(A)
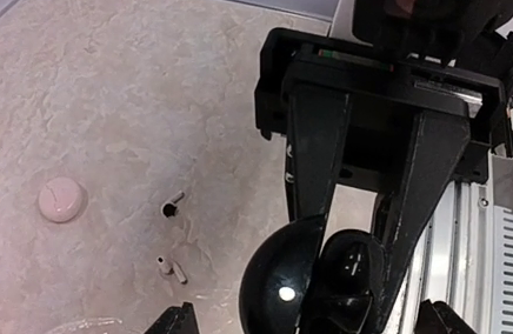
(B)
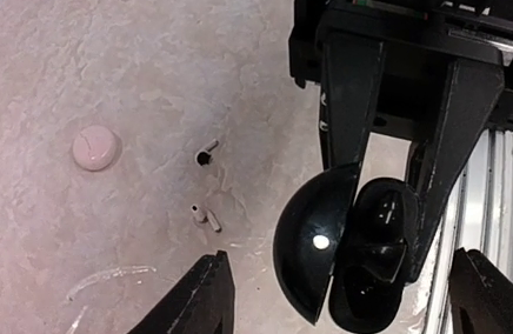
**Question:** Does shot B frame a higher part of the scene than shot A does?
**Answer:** no

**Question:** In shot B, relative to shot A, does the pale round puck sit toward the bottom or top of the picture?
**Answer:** top

